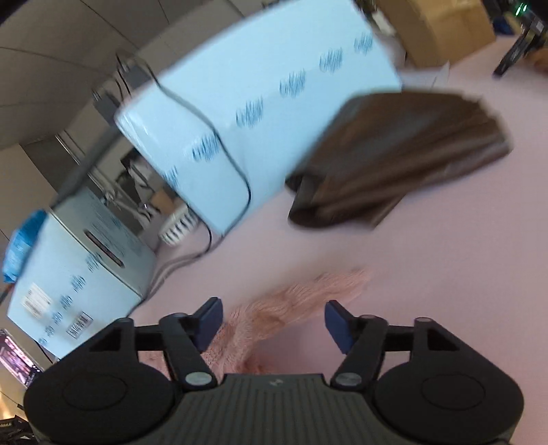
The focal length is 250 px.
**How far back from the spot at pixel (361, 304) is the spot at pixel (357, 261) along the optical axis?**
3.1 cm

**How far back from the folded dark brown garment at (393, 160) is the spot at pixel (178, 76) along the optical axis?**
8.4 cm

**How far back from the spot at pixel (389, 199) is the spot at pixel (313, 63) along the optical axis?**
11.3 cm

**How far back from the spot at pixel (405, 102) is the spot at pixel (115, 107) along the optical axis?**
11.0 cm

**how far away is the spot at pixel (313, 63) from the folded dark brown garment at (393, 160)**
25.8 cm

